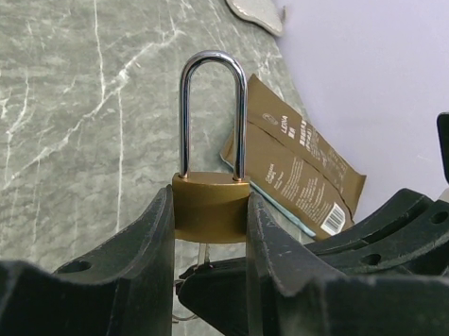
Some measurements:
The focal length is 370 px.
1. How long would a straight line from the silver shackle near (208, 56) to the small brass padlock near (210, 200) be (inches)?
2.0 inches
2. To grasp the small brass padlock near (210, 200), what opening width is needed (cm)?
2.3 centimetres
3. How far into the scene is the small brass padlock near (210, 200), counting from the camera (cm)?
13.7 centimetres
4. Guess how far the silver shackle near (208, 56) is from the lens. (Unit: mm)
126 millimetres
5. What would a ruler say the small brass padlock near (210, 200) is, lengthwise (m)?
0.070 metres
